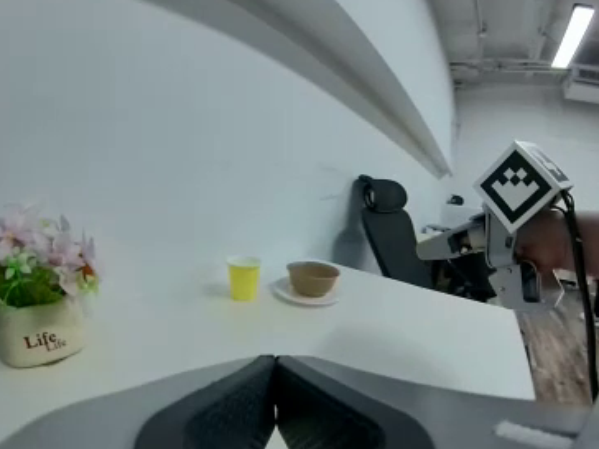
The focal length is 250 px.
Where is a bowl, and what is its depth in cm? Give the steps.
Location: (311, 280)
Edges: (290, 279), (336, 279)
Size in the image = 336 - 290 = 46 px
Real size ≈ 9.4 cm
Depth = focal length × real size / size in the image = 250 × 9.4 / 46 = 51.1 cm
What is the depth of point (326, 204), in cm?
87.9
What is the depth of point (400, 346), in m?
0.343
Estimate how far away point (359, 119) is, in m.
0.989
